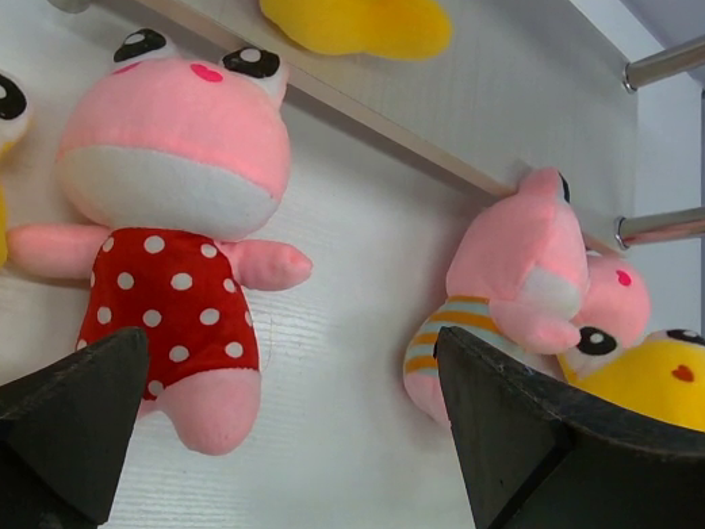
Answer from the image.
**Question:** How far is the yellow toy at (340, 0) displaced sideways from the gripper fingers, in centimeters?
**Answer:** Around 2 cm right.

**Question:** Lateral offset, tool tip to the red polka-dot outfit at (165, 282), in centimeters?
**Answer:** Around 6 cm left.

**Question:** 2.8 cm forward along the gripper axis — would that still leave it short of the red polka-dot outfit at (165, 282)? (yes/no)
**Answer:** Yes.

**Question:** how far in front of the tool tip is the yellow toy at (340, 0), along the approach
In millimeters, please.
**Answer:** Approximately 163 mm.

